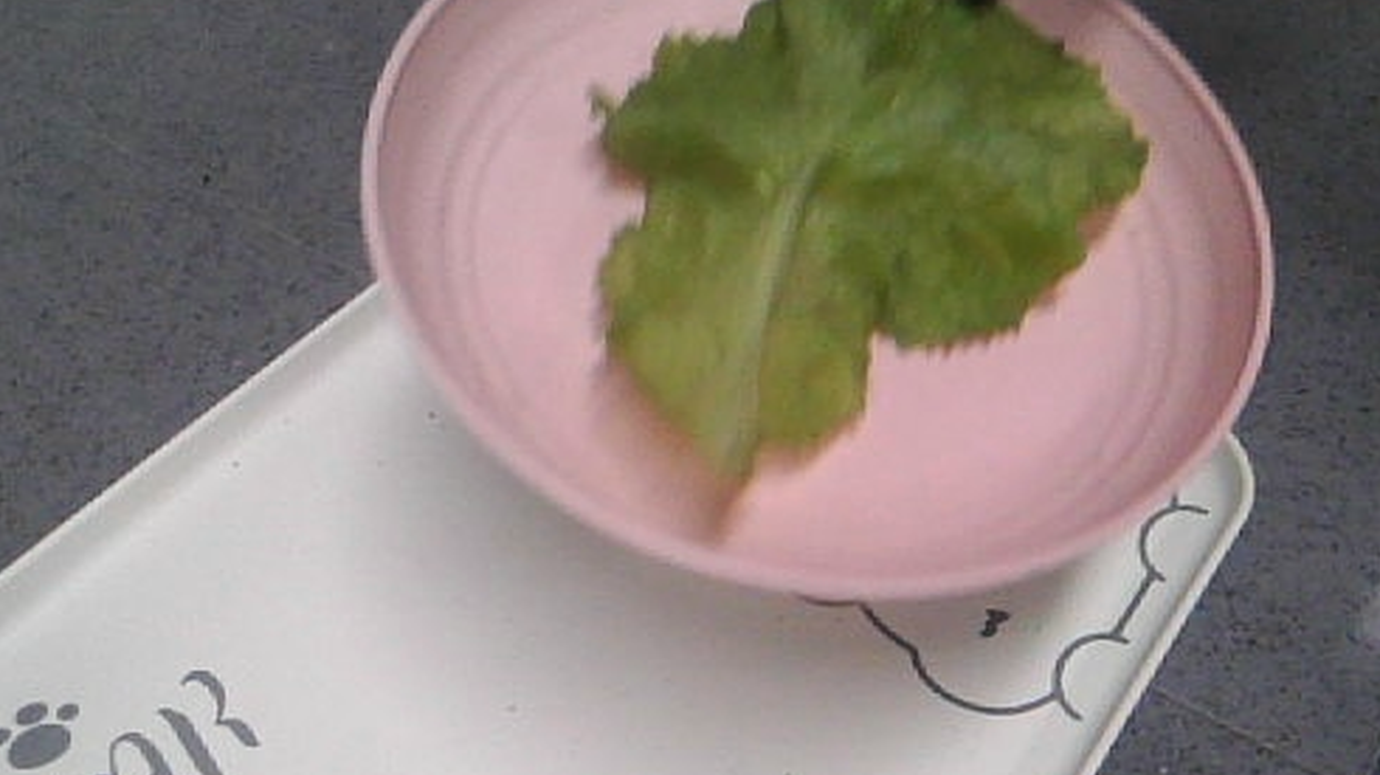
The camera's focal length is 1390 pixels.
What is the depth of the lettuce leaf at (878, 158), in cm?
35.1
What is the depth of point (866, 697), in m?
0.368
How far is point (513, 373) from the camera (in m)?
0.324
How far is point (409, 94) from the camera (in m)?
0.326
